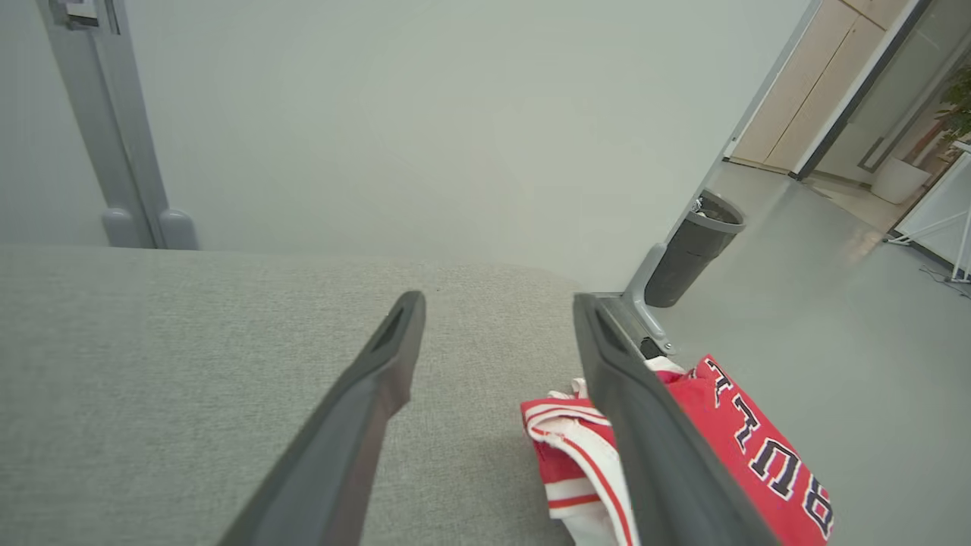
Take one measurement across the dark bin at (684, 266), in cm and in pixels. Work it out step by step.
Actual size ≈ 35.8 cm
Edges: (659, 306), (728, 201)
Apparent size = √((728 − 659)² + (306 − 201)²) = 126 px
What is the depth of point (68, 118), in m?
0.431
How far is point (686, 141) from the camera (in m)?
0.725
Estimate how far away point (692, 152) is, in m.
0.749
